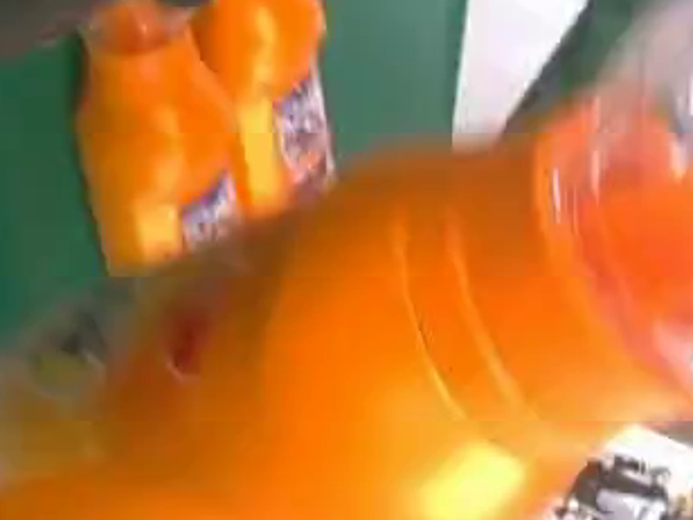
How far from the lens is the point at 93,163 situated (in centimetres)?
45.3

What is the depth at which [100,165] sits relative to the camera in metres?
0.450

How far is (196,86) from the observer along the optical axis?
0.440 m

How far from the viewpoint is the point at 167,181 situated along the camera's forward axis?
449mm

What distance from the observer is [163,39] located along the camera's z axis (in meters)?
0.418

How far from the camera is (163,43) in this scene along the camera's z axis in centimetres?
42.0

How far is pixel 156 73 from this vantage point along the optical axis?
0.422 meters
